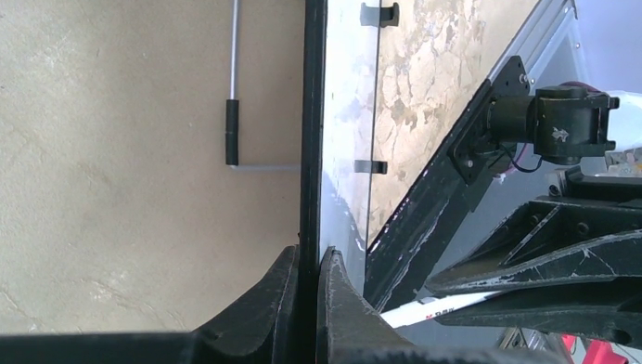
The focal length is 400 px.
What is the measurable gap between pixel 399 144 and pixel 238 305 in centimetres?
39.1

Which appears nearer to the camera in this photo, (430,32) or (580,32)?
(430,32)

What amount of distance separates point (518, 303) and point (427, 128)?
330mm

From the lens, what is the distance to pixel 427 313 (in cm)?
19.1

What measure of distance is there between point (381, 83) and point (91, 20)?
0.887ft

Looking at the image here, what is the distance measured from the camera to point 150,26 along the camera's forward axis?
0.284 meters

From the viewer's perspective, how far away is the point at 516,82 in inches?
22.76

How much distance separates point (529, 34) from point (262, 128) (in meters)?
0.477

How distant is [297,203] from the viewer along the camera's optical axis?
383mm

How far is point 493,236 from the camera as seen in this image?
0.212m

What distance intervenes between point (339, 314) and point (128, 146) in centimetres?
25.0

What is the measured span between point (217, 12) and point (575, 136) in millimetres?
394

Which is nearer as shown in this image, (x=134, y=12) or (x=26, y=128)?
(x=26, y=128)

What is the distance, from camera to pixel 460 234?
55.8 centimetres

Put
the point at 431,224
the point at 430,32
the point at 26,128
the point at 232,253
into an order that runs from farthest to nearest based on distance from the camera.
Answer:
the point at 431,224 > the point at 430,32 > the point at 232,253 > the point at 26,128

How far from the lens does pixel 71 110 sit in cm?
26.3

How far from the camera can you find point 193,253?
0.327 meters

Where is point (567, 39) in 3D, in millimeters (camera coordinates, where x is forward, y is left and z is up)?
(670, -422, 244)

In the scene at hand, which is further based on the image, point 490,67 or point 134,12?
point 490,67

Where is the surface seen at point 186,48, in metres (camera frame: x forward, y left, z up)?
(0.300, 0.100, 0.099)

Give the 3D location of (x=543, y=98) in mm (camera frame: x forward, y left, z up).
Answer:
(462, -263, 98)

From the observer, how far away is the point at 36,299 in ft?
0.871

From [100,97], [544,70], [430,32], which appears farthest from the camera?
[544,70]
